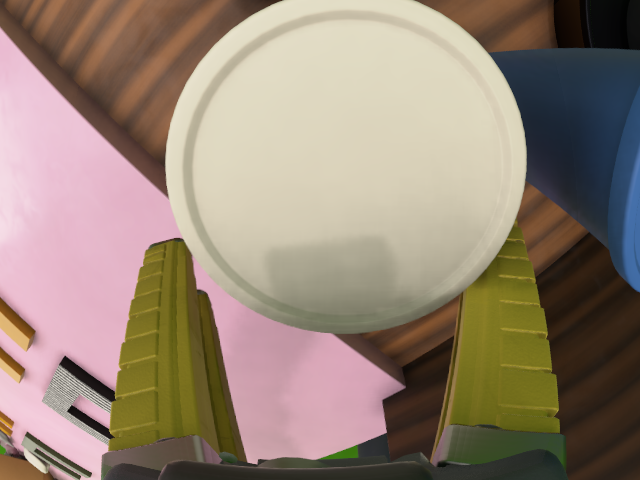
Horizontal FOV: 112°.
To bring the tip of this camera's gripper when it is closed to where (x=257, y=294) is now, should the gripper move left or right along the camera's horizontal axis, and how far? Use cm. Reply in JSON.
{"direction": "left", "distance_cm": 2.2}

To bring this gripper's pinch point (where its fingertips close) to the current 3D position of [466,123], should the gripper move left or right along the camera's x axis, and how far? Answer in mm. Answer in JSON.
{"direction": "right", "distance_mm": 29}

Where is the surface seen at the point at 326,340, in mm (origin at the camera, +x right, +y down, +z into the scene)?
(7, 107, 339)

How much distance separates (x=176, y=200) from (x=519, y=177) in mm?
85

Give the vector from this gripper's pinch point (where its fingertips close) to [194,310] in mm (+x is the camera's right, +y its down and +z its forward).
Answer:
(-47, 14, -41)

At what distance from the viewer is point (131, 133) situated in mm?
264

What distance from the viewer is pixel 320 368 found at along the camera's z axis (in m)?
0.36

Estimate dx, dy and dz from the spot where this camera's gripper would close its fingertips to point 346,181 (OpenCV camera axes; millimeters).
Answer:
(2, -23, -72)

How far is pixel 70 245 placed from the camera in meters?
0.28

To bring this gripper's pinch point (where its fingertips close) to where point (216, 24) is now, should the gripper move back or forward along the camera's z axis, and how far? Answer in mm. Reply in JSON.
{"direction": "forward", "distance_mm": 75}

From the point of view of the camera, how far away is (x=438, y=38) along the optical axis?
5.7cm

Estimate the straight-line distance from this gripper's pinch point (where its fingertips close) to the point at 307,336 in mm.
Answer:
212

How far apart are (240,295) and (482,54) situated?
8.5 centimetres

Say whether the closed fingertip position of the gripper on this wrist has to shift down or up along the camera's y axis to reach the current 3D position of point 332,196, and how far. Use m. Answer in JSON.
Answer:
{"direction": "up", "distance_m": 0.020}

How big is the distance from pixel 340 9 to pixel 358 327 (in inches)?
3.23

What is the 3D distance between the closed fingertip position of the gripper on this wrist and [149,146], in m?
0.23

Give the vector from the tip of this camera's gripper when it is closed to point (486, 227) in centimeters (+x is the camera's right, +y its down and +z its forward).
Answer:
(4.0, -1.3, -6.7)

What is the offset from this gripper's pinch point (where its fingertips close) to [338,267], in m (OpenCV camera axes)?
(0.000, -0.003, -0.061)

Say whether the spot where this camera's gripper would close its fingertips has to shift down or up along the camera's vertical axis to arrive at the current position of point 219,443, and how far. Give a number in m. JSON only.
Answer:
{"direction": "down", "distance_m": 0.052}

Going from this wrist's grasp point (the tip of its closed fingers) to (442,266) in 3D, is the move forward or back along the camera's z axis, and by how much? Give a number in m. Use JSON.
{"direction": "back", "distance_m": 0.061}
